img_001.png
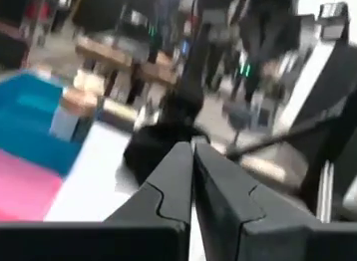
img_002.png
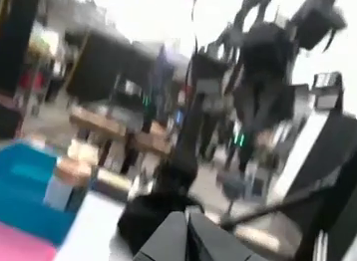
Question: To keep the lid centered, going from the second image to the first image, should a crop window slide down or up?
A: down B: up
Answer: B

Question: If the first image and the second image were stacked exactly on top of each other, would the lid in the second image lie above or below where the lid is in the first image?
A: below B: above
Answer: A

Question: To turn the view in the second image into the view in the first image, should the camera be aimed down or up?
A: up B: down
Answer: B

